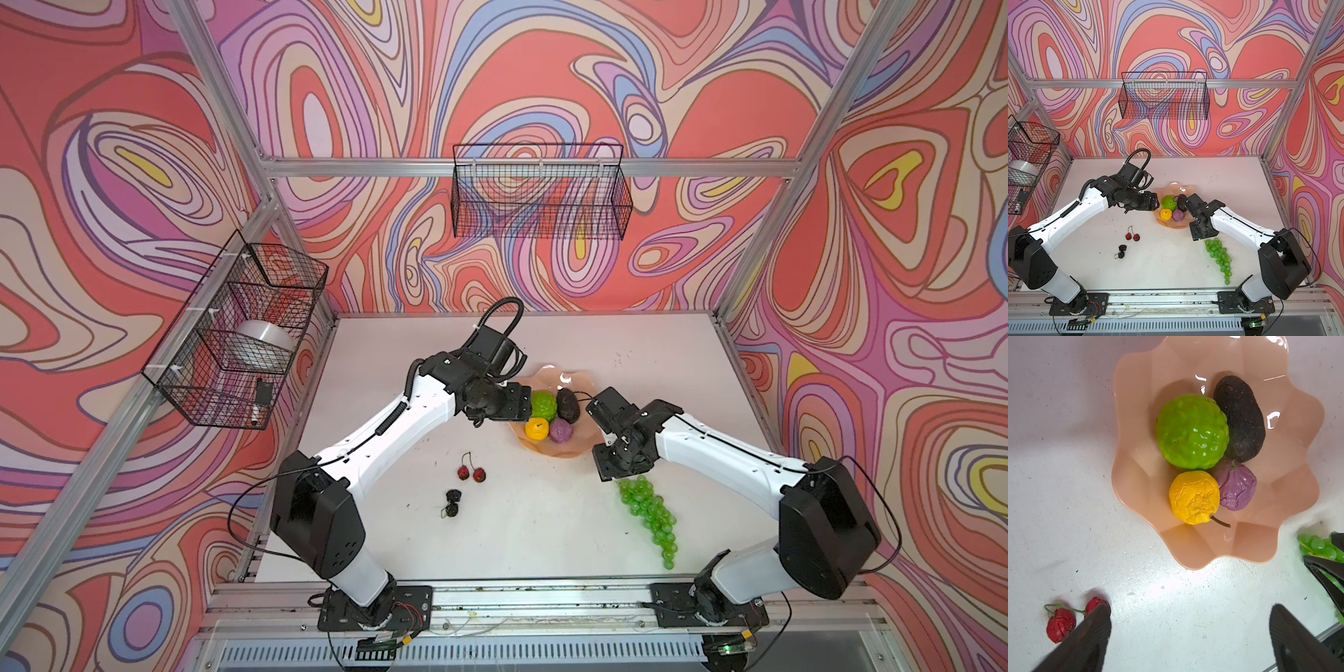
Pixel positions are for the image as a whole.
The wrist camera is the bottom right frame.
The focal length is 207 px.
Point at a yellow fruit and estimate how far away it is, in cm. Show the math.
Location: (1194, 495)
Endpoints: (1190, 471), (1198, 523)
Apparent size = √((1198 − 1190)² + (523 − 471)²) = 53 px
Actual size ≈ 5.0 cm
Depth = focal length × actual size / apparent size = 207 × 5.0 / 53 = 19.5 cm
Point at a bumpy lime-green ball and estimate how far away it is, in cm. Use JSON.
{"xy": [1191, 430], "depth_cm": 19.1}
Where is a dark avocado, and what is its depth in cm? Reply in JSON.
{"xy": [1241, 417], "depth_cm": 22.5}
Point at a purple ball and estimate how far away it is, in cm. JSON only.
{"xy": [1238, 488], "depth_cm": 22.6}
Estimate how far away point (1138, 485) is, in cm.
20.7
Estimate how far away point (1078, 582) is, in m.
0.24
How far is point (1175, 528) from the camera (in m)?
0.23
